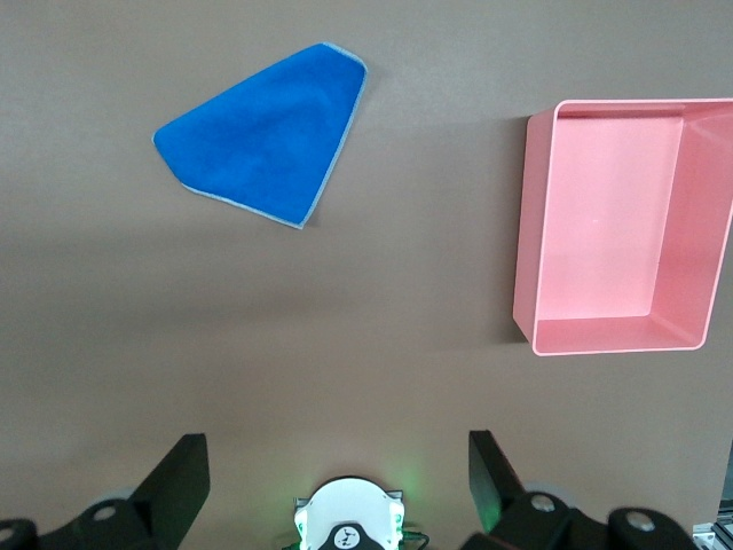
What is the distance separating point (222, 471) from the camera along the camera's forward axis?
0.733m

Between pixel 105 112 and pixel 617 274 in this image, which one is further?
pixel 617 274

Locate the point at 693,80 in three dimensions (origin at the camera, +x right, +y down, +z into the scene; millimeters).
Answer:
(441, -266, 596)

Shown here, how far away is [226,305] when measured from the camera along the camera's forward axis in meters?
0.652

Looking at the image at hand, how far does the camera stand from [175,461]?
0.128 m

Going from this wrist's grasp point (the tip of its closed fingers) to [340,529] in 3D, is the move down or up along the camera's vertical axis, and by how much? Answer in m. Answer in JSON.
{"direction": "down", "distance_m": 0.320}

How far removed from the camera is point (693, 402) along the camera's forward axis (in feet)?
2.429

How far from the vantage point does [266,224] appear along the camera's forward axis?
622mm

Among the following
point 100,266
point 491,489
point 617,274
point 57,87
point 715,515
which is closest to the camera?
point 491,489

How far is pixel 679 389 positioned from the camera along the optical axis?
0.732 metres

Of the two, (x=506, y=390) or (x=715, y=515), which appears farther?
(x=715, y=515)

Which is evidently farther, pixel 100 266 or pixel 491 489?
pixel 100 266

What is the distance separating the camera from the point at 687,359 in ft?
2.349

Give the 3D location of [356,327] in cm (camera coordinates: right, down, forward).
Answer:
(-1.9, 7.6, 67.3)

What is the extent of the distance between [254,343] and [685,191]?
655mm

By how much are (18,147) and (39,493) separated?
0.556 metres

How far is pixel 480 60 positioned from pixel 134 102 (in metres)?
0.453

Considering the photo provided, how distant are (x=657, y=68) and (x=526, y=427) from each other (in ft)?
1.863

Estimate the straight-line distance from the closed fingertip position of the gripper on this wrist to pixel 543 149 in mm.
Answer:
489

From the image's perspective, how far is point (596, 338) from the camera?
2.050ft

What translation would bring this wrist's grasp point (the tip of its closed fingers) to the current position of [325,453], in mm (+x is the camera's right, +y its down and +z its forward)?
(-61, 233, 570)

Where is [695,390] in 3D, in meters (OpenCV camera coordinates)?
(0.546, 0.190, 0.734)

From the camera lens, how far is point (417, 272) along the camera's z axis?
653 mm

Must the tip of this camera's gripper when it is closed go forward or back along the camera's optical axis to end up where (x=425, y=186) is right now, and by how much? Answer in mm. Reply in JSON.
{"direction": "forward", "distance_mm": 455}

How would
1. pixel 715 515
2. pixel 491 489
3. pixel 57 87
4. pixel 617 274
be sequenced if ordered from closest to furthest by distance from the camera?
pixel 491 489
pixel 57 87
pixel 617 274
pixel 715 515

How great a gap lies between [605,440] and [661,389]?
127 mm

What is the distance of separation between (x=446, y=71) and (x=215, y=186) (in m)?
0.342
